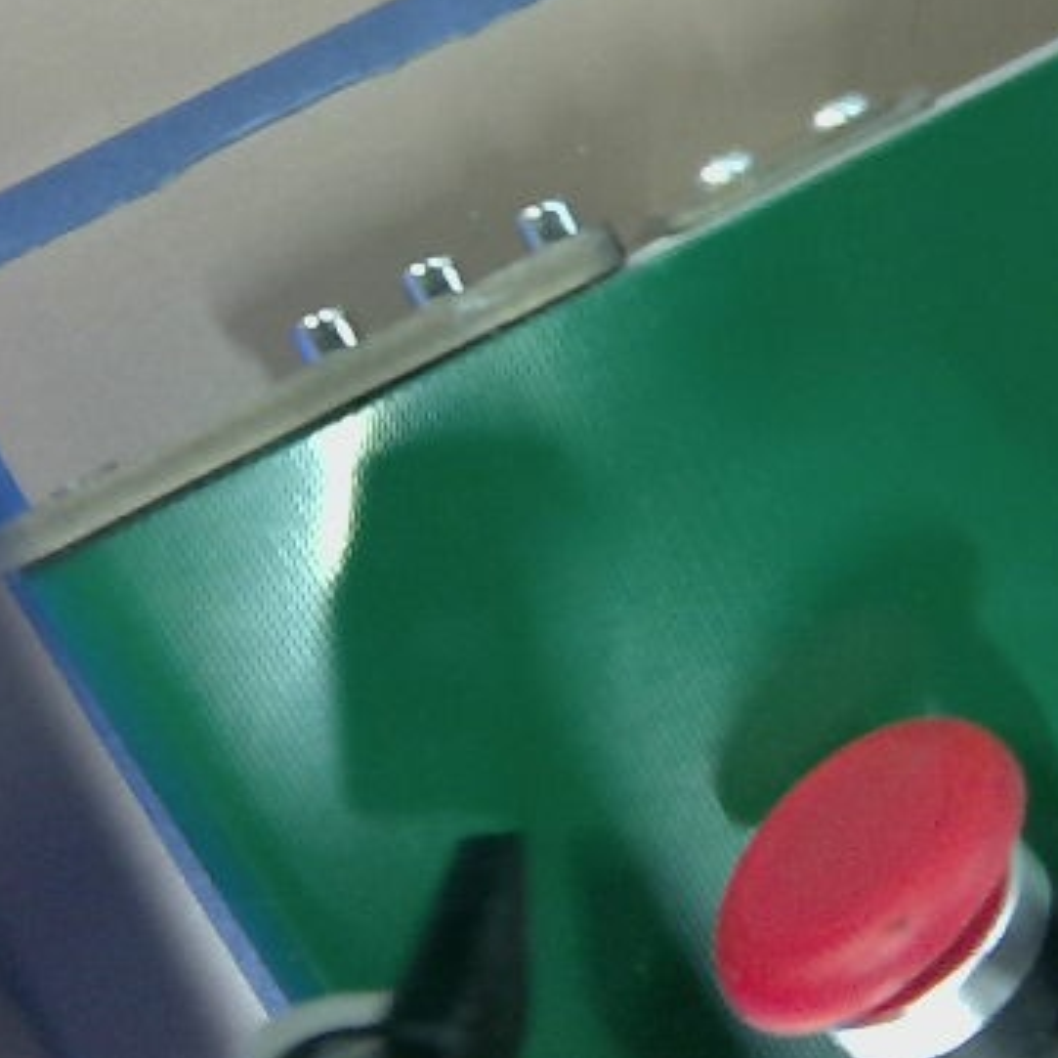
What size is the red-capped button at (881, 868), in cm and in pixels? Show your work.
True span ≈ 4.2 cm
Edge pixels: (739, 1011), (1004, 746)
Span in pixels = √((1004 - 739)² + (1011 - 746)²) = 375 px
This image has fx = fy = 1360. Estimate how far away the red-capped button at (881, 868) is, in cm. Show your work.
Distance = focal length · true span / span in pixels = 1360 · 4.2 / 375 = 15.2 cm
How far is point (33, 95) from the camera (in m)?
0.211
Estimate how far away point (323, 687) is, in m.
0.156
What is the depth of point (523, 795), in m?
0.161
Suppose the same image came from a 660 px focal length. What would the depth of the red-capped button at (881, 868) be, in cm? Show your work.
Distance = focal length · true span / span in pixels = 660 · 4.2 / 375 = 7.4 cm
